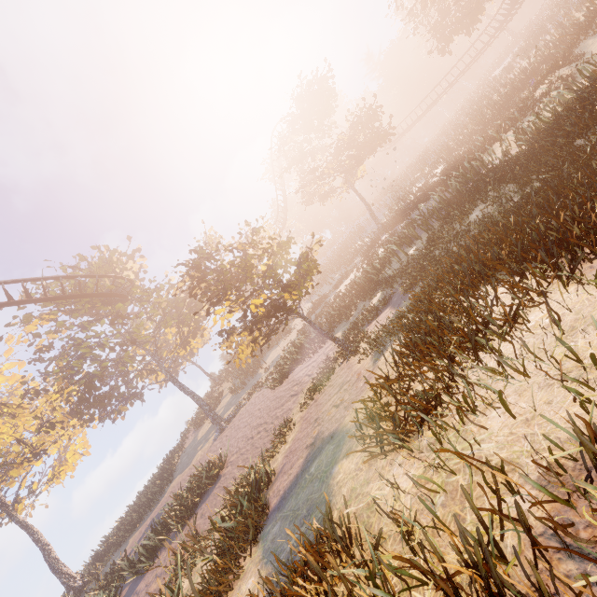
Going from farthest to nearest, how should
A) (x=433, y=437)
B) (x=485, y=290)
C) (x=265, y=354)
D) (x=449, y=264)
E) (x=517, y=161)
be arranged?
1. (x=265, y=354)
2. (x=517, y=161)
3. (x=449, y=264)
4. (x=485, y=290)
5. (x=433, y=437)

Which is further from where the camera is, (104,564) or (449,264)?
(104,564)

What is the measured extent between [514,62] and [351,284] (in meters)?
35.2

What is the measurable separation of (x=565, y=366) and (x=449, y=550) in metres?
1.76

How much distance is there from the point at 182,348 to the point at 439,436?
3071 centimetres

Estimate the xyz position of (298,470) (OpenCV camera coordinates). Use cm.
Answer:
(1, 403, 699)

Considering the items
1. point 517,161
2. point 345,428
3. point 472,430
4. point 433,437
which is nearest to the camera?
point 472,430

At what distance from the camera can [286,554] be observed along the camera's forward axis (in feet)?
14.4

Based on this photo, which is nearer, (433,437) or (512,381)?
(512,381)

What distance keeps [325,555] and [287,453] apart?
6.85 m

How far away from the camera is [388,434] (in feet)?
11.7

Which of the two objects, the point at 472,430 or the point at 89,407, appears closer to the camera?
the point at 472,430

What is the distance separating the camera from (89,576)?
22.1 meters

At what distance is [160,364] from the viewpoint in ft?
86.5

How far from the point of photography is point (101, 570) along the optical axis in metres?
22.2

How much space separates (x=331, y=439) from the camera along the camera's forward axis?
636 centimetres

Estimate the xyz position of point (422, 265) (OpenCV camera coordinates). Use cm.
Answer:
(436, -117, 1052)

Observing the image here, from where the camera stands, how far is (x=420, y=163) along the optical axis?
130 feet

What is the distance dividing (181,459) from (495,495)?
3418 cm

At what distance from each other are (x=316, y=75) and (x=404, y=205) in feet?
49.4

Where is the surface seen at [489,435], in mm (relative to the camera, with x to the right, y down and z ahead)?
(1665, 1193, 2605)

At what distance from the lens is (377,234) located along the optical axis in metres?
30.9

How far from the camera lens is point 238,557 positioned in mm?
6309
